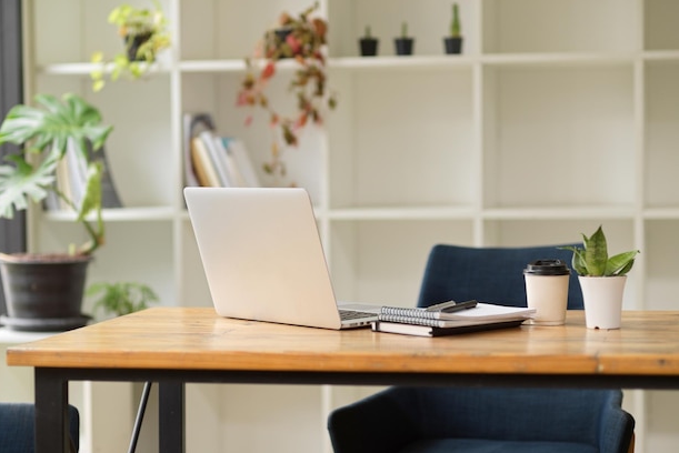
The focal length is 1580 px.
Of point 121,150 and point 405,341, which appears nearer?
point 405,341

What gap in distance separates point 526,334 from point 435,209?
2.67 m

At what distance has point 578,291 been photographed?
3.91m

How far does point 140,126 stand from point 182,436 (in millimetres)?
2806

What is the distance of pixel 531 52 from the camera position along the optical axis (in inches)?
226

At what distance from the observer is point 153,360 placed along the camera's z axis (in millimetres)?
2615

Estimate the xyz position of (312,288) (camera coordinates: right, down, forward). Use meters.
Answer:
(-0.05, 0.12, 2.97)

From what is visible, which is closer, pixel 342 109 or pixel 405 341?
pixel 405 341

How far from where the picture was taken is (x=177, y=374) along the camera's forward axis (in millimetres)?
2637

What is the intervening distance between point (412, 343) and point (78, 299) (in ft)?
9.49

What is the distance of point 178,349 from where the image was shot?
2646 mm

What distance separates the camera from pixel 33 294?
531 centimetres

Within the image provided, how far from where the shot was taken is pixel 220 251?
3.21 meters

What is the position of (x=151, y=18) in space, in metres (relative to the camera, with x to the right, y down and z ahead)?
(-0.69, -0.77, 5.86)

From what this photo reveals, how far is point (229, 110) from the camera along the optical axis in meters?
6.03

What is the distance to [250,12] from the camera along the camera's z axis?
6.01 meters

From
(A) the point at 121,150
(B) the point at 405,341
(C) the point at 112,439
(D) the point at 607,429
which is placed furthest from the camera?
(A) the point at 121,150

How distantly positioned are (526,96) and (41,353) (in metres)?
3.39

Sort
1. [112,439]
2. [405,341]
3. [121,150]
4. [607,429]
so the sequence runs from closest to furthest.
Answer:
1. [405,341]
2. [607,429]
3. [112,439]
4. [121,150]

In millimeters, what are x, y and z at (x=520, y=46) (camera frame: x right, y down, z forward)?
(656, -654, 5737)

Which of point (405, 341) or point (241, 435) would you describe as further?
point (241, 435)

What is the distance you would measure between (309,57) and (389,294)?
1073 mm

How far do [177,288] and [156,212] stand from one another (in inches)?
11.4
